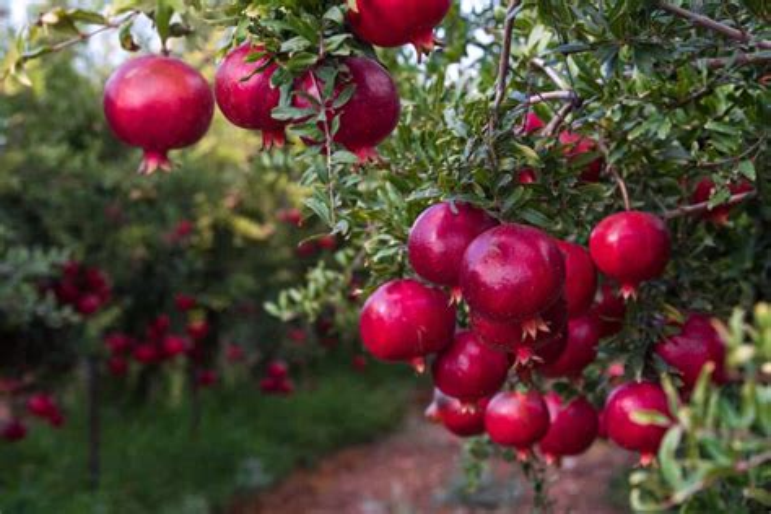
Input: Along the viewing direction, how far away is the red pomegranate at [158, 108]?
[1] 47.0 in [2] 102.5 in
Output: [1] 47.0 in
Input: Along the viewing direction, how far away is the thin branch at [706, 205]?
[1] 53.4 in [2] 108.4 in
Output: [1] 53.4 in
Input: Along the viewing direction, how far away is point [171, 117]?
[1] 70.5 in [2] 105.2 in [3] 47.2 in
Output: [3] 47.2 in
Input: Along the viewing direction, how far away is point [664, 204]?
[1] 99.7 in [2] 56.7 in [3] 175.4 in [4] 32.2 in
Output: [2] 56.7 in
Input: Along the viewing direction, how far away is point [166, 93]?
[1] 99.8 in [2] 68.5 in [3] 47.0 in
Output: [3] 47.0 in
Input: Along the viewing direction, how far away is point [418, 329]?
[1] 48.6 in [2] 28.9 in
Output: [1] 48.6 in
